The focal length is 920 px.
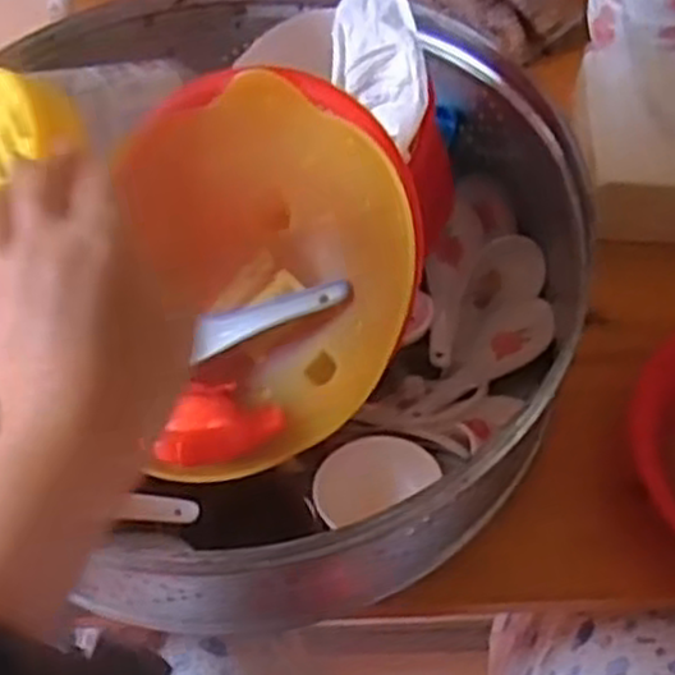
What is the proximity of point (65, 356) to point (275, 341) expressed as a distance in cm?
16.3

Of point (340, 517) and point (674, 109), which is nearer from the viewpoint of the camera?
point (340, 517)

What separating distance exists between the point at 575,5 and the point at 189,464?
1.727 feet

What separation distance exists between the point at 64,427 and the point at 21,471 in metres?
0.021

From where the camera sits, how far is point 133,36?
2.101 feet

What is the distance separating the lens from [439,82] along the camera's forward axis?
61.3 cm

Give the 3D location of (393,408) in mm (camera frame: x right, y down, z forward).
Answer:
(30, 41, 520)

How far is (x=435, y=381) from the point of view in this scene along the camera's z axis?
53.8cm

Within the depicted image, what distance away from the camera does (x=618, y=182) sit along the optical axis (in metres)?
0.592

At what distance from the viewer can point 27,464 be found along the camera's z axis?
301 millimetres

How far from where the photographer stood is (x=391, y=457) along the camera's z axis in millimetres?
473

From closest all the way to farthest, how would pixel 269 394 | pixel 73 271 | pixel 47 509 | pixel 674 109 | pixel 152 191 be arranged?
pixel 47 509
pixel 73 271
pixel 269 394
pixel 152 191
pixel 674 109

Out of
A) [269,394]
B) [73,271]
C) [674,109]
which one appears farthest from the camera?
[674,109]

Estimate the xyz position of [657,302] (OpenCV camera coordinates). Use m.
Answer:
(0.219, -0.022, 0.665)

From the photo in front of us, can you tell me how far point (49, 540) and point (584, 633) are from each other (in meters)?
0.333

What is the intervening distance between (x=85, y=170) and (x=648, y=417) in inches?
12.75

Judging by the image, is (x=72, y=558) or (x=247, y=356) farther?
(x=247, y=356)

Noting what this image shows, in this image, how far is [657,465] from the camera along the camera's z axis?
0.505 meters

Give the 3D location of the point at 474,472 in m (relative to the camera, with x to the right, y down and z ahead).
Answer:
(0.060, 0.060, 0.411)

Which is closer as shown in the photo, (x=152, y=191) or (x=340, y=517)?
(x=340, y=517)

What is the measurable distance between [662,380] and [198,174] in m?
0.278

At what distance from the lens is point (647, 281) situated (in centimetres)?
66.2

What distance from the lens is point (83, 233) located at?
0.343 metres
